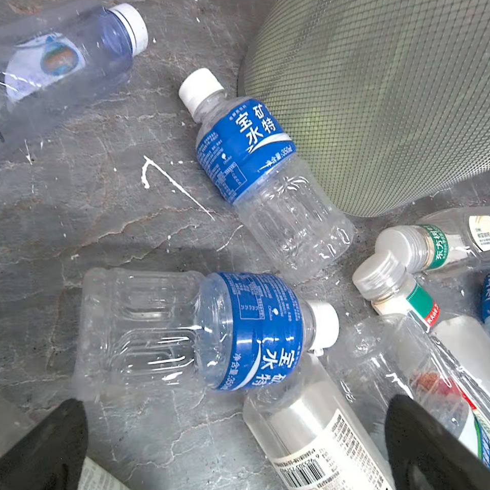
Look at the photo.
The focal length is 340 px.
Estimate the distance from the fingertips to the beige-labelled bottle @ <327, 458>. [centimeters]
About 12.6 cm straight-line.

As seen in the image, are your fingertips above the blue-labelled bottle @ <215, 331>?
No.

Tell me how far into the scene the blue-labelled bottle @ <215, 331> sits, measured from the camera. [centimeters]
Looks like 18.0 cm.

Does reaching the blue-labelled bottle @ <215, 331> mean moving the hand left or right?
Confirmed: left.

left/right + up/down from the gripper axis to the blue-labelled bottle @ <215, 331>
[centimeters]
It's 1.1 cm to the left and 4.0 cm down.

